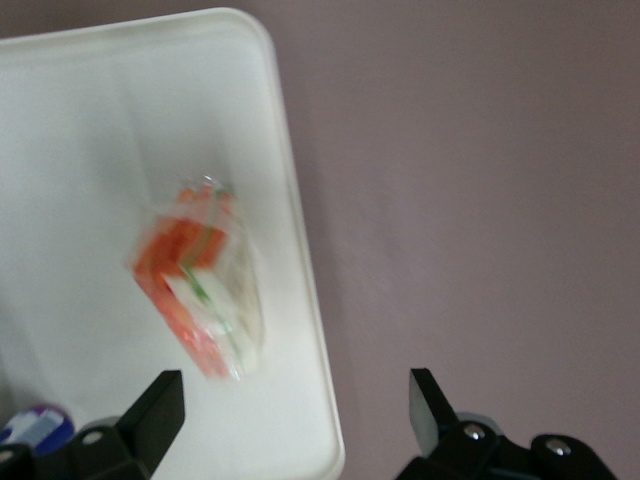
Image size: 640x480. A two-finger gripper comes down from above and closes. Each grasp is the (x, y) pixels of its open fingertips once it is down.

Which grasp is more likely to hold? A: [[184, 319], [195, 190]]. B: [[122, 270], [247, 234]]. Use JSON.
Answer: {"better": "B", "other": "slips"}

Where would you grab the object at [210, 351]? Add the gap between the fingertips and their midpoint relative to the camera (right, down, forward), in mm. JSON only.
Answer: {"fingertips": [[125, 233], [252, 278]], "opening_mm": 83, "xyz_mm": [-85, 10, 244]}

